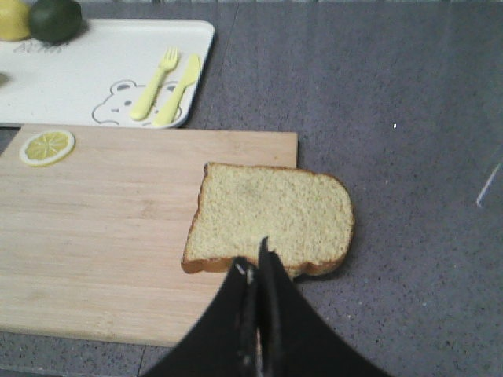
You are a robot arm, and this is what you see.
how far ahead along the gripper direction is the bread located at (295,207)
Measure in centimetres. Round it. 22 centimetres
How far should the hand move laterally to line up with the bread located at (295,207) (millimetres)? 37 millimetres right
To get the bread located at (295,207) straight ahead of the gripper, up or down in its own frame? down
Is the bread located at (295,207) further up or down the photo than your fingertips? up
